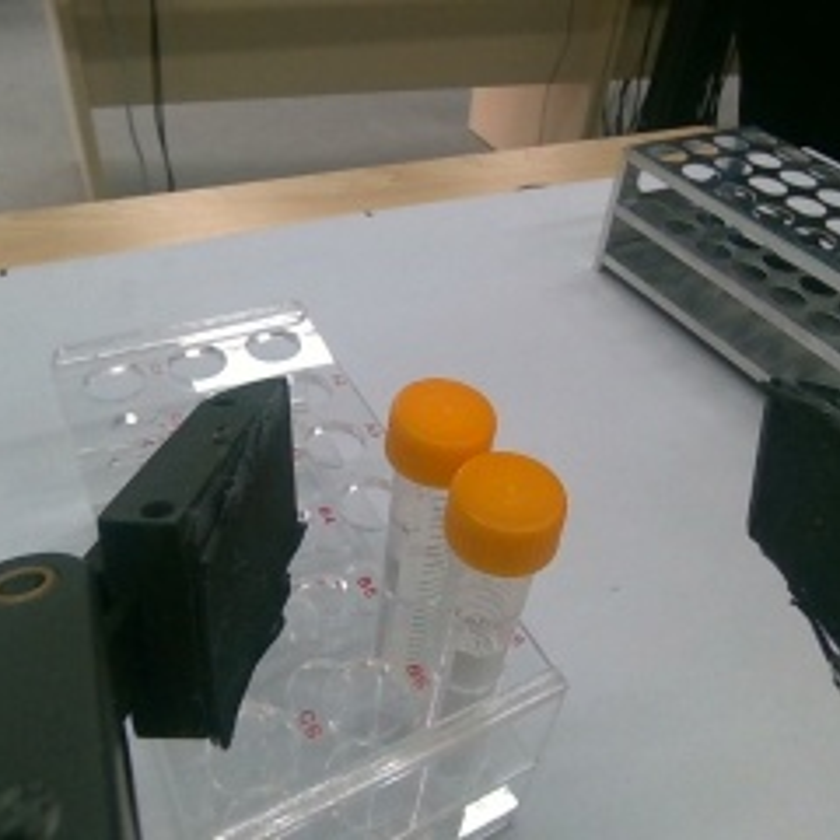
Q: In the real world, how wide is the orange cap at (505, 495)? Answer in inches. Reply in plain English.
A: The breadth of the orange cap at (505, 495) is about 0.8 in.
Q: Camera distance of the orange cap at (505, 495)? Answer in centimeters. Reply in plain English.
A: Along the camera's viewing axis, the orange cap at (505, 495) is 13.1 cm out.
